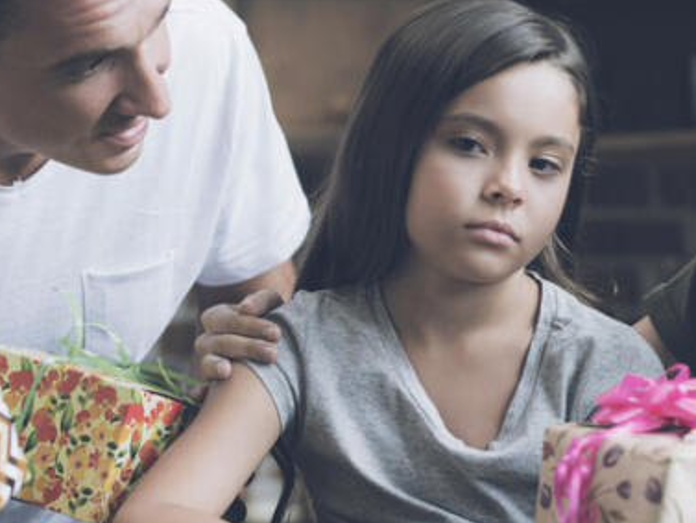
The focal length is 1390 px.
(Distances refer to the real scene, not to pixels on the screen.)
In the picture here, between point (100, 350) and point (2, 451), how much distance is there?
543 mm

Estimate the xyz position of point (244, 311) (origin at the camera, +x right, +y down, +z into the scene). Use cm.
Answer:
(-9, 5, 128)

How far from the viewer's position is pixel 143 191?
4.98 ft

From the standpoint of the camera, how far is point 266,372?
1.21m

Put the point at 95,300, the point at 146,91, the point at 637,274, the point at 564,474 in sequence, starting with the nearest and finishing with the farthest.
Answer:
the point at 564,474 → the point at 146,91 → the point at 95,300 → the point at 637,274

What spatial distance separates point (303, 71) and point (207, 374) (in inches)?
69.0

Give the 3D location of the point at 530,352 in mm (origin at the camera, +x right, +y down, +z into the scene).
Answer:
(167, 83, 1263)

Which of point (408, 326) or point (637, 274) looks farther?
point (637, 274)

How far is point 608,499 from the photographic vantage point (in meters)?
0.97

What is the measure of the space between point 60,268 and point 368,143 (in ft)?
1.22

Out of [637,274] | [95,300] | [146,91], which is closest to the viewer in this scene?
[146,91]

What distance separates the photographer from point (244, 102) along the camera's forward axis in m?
1.60

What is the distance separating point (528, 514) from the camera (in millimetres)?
1207

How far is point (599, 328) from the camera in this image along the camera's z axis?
1.29 m

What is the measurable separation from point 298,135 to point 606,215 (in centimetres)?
66

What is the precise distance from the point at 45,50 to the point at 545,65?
438mm

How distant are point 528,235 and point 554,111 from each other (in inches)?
4.5

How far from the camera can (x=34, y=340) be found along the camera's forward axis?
1.46 m

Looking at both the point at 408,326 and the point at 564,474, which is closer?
the point at 564,474

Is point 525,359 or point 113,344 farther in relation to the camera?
point 113,344

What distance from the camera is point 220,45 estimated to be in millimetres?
1585

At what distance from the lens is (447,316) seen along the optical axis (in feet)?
4.23

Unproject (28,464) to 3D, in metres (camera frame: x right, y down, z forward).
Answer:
(-0.26, 0.16, 1.15)
